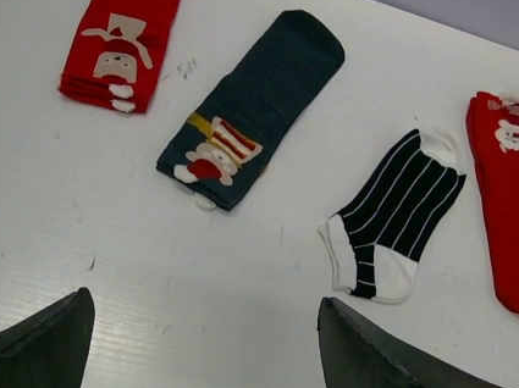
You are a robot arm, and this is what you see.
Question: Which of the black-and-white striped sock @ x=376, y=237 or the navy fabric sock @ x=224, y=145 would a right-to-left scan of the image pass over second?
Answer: The navy fabric sock.

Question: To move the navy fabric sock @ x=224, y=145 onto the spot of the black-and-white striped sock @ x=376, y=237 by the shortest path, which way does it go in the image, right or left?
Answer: Right.

